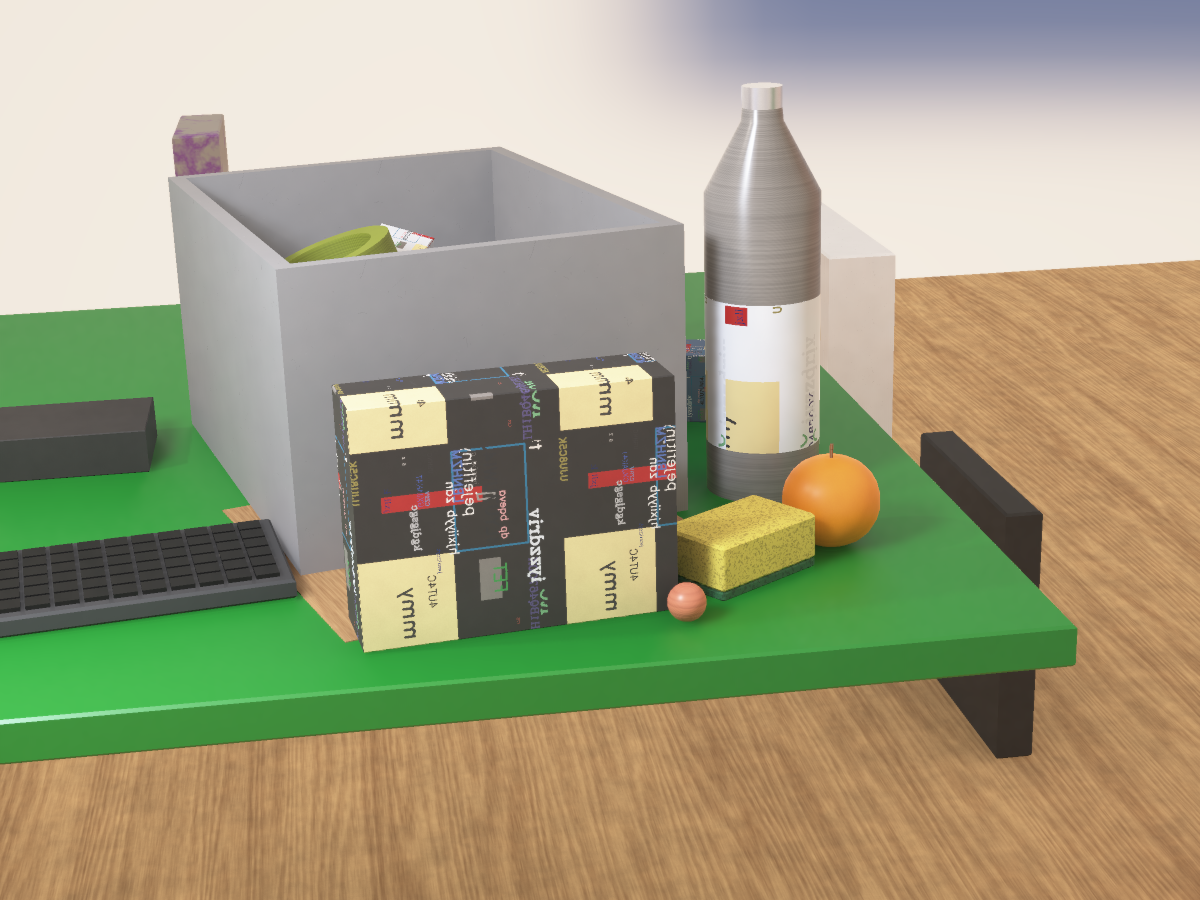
**What's the depth to the box at x=506, y=498?**
Approximately 122 cm.

**Distance between the bottle at x=761, y=305 and the box at x=506, y=498 please**
Approximately 30 cm.

**i need the depth for the sponge at x=744, y=546**
Approximately 129 cm.

**Depth estimate for the ball at x=686, y=602, please.**
Approximately 124 cm.

**checking depth order, point x=1190, y=629 or the bottle at x=761, y=305 nearer the camera?**
The bottle at x=761, y=305.

**Give the depth of point x=540, y=326 relative to the camera.**
Approximately 137 cm.

